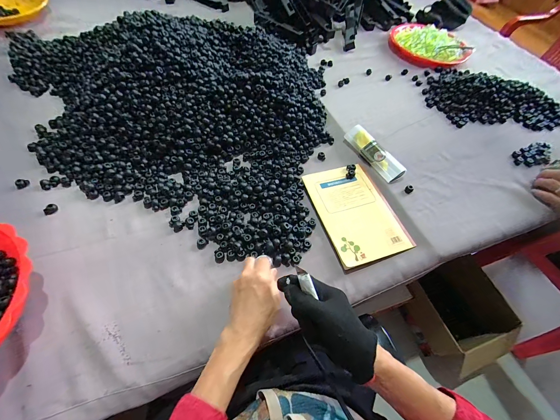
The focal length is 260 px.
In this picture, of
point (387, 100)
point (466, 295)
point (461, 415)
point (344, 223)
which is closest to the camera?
point (461, 415)

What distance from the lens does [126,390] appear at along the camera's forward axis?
1.057 feet

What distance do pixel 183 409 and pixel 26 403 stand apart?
20.7cm

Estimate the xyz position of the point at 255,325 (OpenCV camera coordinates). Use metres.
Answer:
(-0.031, 0.145, 0.323)

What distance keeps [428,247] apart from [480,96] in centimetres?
50.8

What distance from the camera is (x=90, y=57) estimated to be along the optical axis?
0.624m

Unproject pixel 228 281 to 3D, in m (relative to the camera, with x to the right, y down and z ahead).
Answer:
(-0.083, 0.115, 0.412)

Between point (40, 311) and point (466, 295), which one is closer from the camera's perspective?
point (40, 311)

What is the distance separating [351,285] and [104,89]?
0.615 metres

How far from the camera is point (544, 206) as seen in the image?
52.8 cm

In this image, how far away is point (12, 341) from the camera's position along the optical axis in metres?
0.341

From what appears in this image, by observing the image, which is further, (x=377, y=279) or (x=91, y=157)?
(x=91, y=157)

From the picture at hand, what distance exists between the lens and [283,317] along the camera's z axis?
389 mm

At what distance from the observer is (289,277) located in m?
0.336

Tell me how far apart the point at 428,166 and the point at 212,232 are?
484 millimetres

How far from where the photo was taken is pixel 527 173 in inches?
22.48

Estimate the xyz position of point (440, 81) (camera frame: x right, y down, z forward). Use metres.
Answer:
(0.466, -0.372, 0.746)

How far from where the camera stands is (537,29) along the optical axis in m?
1.532

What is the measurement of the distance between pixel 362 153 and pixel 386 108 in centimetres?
20.2

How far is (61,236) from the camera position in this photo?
432mm

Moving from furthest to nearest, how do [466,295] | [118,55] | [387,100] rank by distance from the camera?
[466,295], [387,100], [118,55]

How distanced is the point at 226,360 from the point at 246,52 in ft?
2.357

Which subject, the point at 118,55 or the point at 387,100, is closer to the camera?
the point at 118,55
